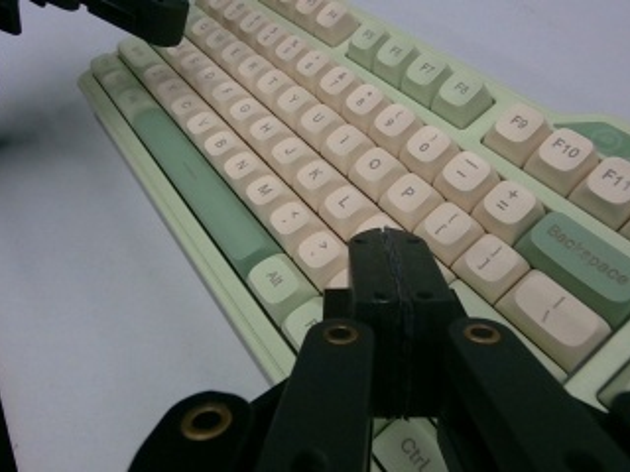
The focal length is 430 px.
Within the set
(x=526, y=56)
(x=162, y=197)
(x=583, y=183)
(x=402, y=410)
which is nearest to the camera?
(x=402, y=410)

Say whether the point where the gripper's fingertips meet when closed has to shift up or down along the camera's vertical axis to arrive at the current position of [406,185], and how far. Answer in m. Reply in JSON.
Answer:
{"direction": "up", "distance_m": 0.027}

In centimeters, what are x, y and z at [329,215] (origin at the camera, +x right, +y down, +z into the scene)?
(0.6, -0.8, 15.9)

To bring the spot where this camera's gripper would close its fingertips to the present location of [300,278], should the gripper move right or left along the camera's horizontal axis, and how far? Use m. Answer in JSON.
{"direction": "left", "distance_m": 0.022}

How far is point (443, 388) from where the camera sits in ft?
0.234

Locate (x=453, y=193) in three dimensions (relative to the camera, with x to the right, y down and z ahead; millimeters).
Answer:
(49, -15, 147)

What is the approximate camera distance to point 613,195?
0.126 metres

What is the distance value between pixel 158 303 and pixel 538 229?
6.07 inches

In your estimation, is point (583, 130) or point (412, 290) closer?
point (412, 290)

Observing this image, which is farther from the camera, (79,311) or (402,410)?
(79,311)

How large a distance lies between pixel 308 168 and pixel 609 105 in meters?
0.143

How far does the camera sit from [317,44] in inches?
8.60

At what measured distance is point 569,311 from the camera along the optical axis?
0.380 ft

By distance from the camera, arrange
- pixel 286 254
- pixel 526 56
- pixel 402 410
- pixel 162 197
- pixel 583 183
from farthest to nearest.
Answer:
pixel 526 56 > pixel 162 197 > pixel 286 254 > pixel 583 183 > pixel 402 410

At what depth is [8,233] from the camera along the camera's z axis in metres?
0.239

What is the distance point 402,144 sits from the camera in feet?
0.543

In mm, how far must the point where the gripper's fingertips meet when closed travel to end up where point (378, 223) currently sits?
43

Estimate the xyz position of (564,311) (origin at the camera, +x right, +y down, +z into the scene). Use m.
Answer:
(0.071, 0.022, 0.116)

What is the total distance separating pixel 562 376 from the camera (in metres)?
0.113

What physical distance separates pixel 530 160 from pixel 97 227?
0.204 m

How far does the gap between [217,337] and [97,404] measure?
5.2cm

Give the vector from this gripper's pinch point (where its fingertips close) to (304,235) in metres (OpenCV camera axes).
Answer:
(-0.021, -0.009, 0.046)

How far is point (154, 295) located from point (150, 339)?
0.020 m

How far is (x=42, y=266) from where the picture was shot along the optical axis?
22.0 centimetres

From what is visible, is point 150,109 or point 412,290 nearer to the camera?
point 412,290

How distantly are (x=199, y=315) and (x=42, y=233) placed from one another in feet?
0.368

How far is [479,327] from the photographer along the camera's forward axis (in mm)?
70
